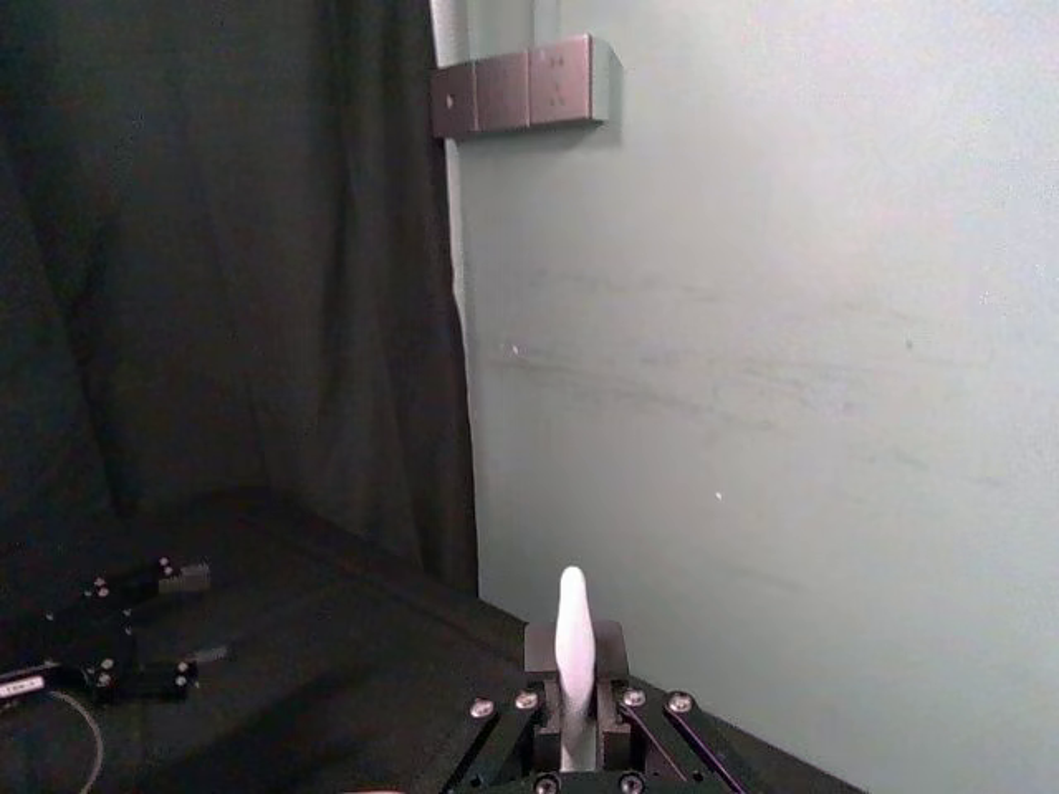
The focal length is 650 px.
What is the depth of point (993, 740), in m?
0.667
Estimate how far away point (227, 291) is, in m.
0.865
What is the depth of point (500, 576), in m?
1.099
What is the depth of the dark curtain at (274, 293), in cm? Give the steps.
Actual size ~ 49.1 cm
Edges: (59, 313), (451, 277)
Size in the image = sqrt((451 - 59)**2 + (313 - 277)**2) = 394 px
Distance from the camera = focal length * actual size / size in the image = 650 * 49.1 / 394 = 81.0 cm
